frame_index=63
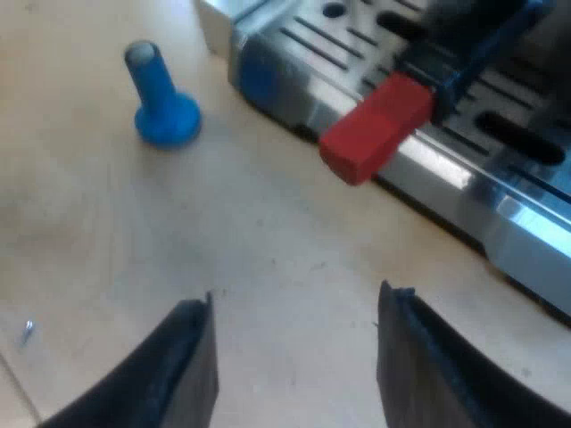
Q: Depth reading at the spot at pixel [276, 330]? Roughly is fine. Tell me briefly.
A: 33 centimeters.
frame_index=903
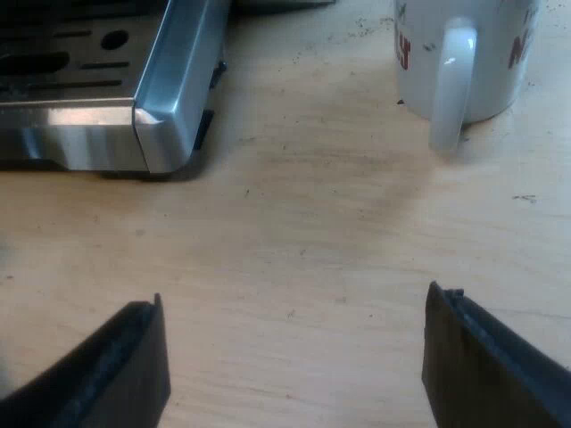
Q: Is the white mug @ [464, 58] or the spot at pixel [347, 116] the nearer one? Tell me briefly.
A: the white mug @ [464, 58]
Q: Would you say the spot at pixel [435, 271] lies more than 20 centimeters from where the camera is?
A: Yes.
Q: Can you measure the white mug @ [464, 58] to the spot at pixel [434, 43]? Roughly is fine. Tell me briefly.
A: Straight line: 3 centimeters.
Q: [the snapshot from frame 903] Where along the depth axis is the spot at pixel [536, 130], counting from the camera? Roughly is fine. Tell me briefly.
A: It's roughly 33 centimeters from the lens.
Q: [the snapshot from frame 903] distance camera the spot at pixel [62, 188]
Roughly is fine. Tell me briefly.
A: Looks like 38 centimeters.
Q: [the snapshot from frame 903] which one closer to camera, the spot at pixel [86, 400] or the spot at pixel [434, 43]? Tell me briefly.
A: That would be the spot at pixel [86, 400].
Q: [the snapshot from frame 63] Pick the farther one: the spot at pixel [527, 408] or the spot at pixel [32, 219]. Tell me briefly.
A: The spot at pixel [32, 219].
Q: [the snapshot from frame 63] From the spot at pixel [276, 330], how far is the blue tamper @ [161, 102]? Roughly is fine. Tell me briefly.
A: That's roughly 19 centimeters.
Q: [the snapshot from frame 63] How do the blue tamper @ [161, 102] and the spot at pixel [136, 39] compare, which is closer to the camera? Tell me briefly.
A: The blue tamper @ [161, 102] is closer.
